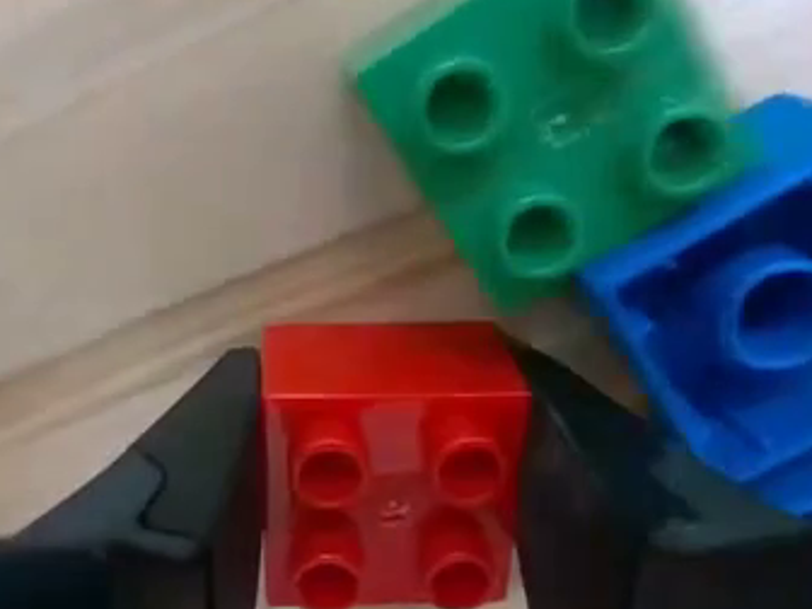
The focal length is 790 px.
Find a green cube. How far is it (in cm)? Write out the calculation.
Location: (554, 100)
Edges: (420, 195), (694, 30)
Size in the image = √((694 − 420)² + (195 − 30)²) = 320 px
Physical size ≈ 3.2 cm
Distance from the camera = focal length × physical size ÷ size in the image = 790 × 3.2 ÷ 320 = 7.9 cm
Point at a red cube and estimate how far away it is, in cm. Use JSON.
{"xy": [390, 467], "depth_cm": 9.4}
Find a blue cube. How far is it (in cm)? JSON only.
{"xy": [772, 308], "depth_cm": 8.7}
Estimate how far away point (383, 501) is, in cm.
9.5
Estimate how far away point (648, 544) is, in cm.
6.1
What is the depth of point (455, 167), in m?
0.08
